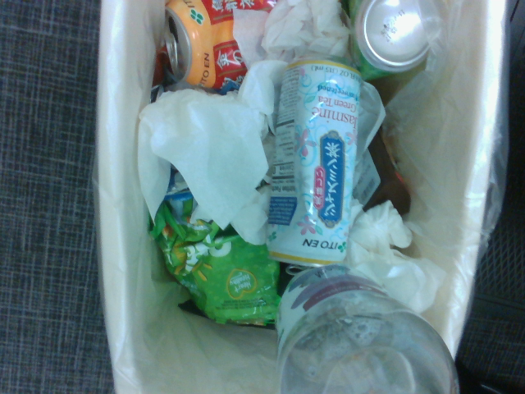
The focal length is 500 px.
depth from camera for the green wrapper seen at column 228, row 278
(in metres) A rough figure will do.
The camera is 0.38 m from the green wrapper seen at column 228, row 278.
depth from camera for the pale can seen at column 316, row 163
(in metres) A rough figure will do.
The camera is 0.33 m from the pale can seen at column 316, row 163.
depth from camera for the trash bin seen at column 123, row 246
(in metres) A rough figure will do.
The camera is 0.27 m from the trash bin seen at column 123, row 246.
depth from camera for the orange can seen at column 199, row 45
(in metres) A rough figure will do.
The camera is 0.35 m from the orange can seen at column 199, row 45.
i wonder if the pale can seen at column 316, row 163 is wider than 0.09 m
nope
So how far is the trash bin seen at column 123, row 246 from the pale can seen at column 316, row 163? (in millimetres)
About 133 mm apart.
